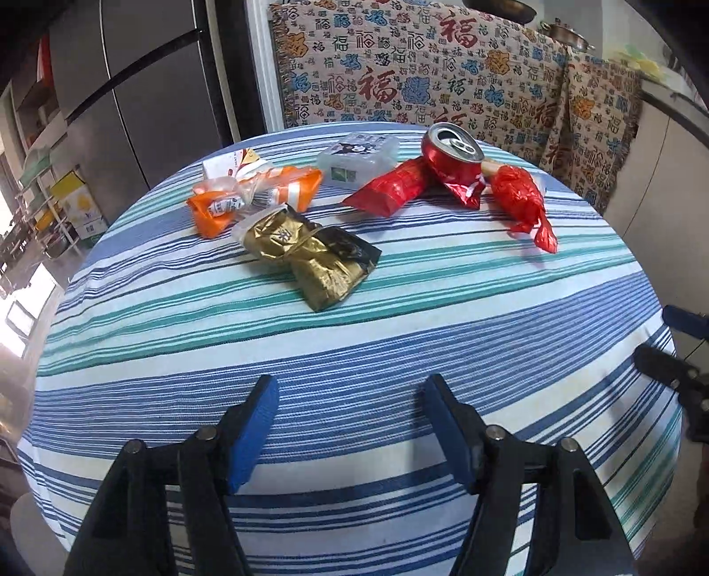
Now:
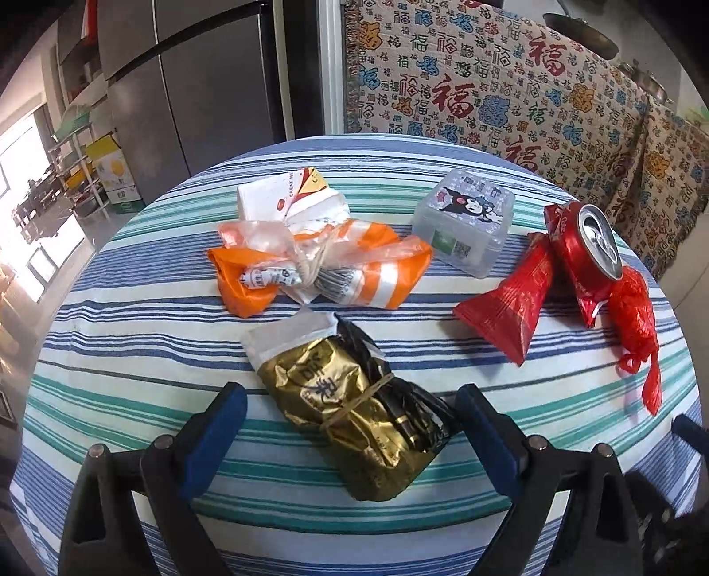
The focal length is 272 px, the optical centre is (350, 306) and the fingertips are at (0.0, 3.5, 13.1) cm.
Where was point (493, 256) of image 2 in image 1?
[372, 173]
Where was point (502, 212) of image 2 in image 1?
[381, 148]
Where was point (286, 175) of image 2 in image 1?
[231, 154]
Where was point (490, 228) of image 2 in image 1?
[367, 156]
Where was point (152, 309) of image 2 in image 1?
[148, 254]
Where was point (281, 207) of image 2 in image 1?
[231, 173]
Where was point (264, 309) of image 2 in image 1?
[223, 230]
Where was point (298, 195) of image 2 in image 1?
[241, 165]
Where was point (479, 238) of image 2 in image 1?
[361, 164]
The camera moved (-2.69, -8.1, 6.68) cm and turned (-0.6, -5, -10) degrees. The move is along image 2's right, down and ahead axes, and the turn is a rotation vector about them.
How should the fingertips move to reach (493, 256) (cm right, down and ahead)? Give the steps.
Match in image 1: (372, 173)
Lens distortion: too large to triangulate
Depth ~ 14.2 cm
Right of the camera ~ 8.4 cm
Down from the camera ~ -2.9 cm
From the fingertips = (right, down, depth) - fingertips = (8.4, -2.9, 14.2) - (0.0, 3.5, 13.1) = (8.4, -6.4, 1.1) cm
Between the fingers? no
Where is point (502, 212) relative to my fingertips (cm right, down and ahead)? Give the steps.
Match in image 1: (381, 148)
Lens distortion: too large to triangulate
Depth ~ 15.4 cm
Right of the camera ~ 10.2 cm
Down from the camera ~ -6.3 cm
From the fingertips = (right, down, depth) - fingertips = (10.2, -6.3, 15.4) - (0.0, 3.5, 13.1) = (10.2, -9.8, 2.3) cm
Between the fingers? no
